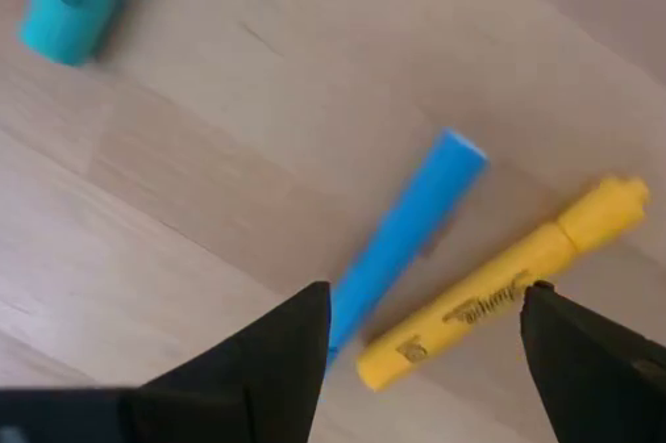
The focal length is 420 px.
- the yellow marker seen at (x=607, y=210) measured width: 1.5 cm
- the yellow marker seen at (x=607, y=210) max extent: 11.8 cm
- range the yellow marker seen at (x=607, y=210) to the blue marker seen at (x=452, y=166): 5.1 cm
